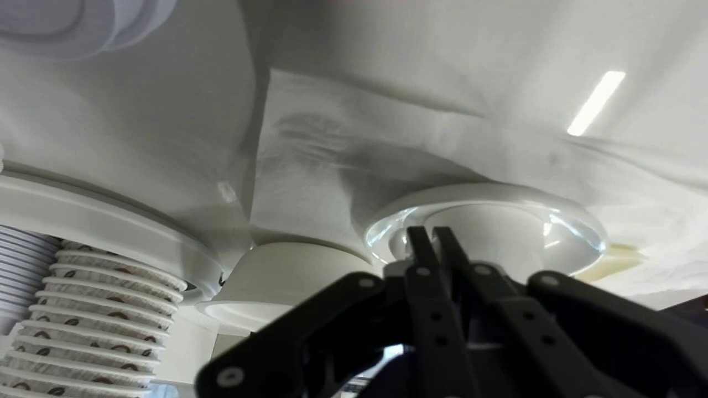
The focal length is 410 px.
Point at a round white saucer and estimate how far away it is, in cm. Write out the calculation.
Location: (517, 225)
Endpoints: (377, 216), (606, 244)
Size in the image = √((606 - 377)² + (244 - 216)²) = 231 px
Real size ≈ 10.8 cm
Distance from the camera = focal length × real size / size in the image = 410 × 10.8 / 231 = 19.2 cm
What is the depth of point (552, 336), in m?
0.090
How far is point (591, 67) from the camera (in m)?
0.121
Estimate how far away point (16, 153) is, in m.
0.215
